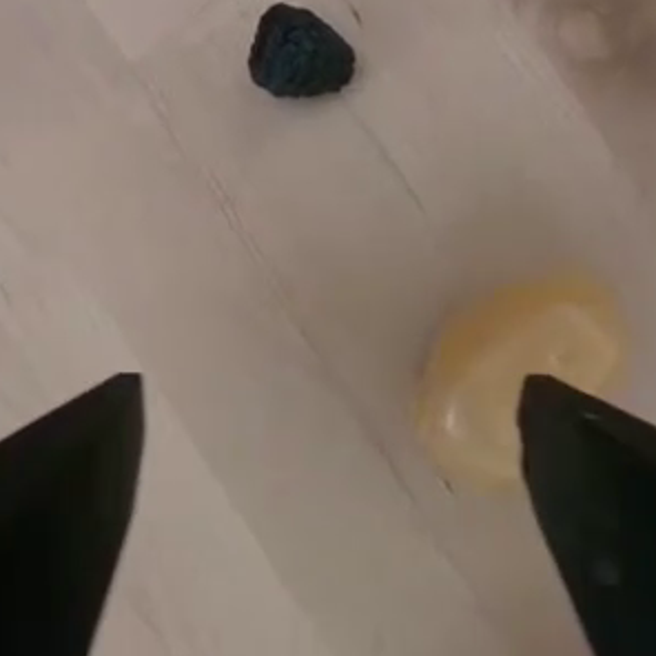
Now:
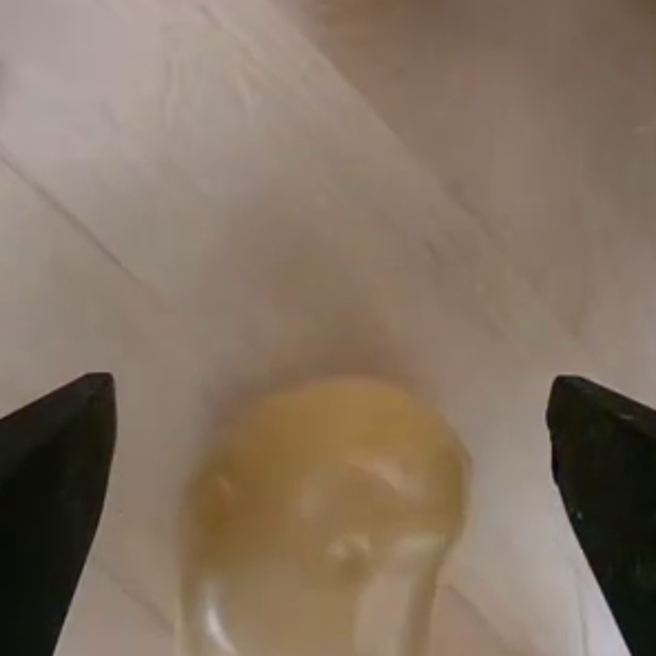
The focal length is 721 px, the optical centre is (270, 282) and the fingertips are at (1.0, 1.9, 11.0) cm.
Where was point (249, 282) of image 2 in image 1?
[493, 225]
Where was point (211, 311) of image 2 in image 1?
[463, 240]
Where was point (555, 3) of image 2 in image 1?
out of view
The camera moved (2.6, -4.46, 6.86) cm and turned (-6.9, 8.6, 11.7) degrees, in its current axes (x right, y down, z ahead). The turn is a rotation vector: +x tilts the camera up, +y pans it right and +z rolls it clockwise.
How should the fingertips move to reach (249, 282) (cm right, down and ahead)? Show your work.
Same point in image 1: (493, 225)
Lens distortion: small
Corrected for the turn = (493, 225) rotated by (6.9, -8.6, -11.7) degrees = (358, 107)
Parallax in y = 107 - 282 = -175 px
Pixels from centre = 107 - 282 = -175 px
Depth = (focal length * move down - pixels from centre * move ahead) / parallax = (721 * (-4.46) - (-175) * 6.86) / (-175) = (-3215.66 - (-1200.5)) / (-175) = -2015.16 / (-175) = 11.5 cm
Right of the camera = (x - centre x) * depth / focal length = (249 - 270) * 11.5 / 721 = -0.3 cm
Down from the camera = (y - centre y) * depth / focal length = (282 - 282) * 11.5 / 721 = 0.0 cm
From the fingertips = (right, down, depth) - fingertips = (-0.3, 0.0, 11.5) - (1.0, 1.9, 11.0) = (-1.3, -1.9, 0.5) cm
Between the fingers? maybe
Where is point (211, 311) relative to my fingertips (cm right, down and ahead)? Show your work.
Same point in image 1: (463, 240)
Lens distortion: small
Corrected for the turn = (463, 240) rotated by (6.9, -8.6, -11.7) degrees = (333, 127)
Parallax in y = 127 - 311 = -184 px
Pixels from centre = 127 - 282 = -155 px
Depth = (focal length * move down - pixels from centre * move ahead) / parallax = (721 * (-4.46) - (-155) * 6.86) / (-184) = (-3215.66 - (-1063.3)) / (-184) = -2152.36 / (-184) = 11.7 cm
Right of the camera = (x - centre x) * depth / focal length = (211 - 270) * 11.7 / 721 = -1.0 cm
Down from the camera = (y - centre y) * depth / focal length = (311 - 282) * 11.7 / 721 = 0.5 cm
From the fingertips = (right, down, depth) - fingertips = (-1.0, 0.5, 11.7) - (1.0, 1.9, 11.0) = (-2.0, -1.4, 0.7) cm
Between the fingers? maybe
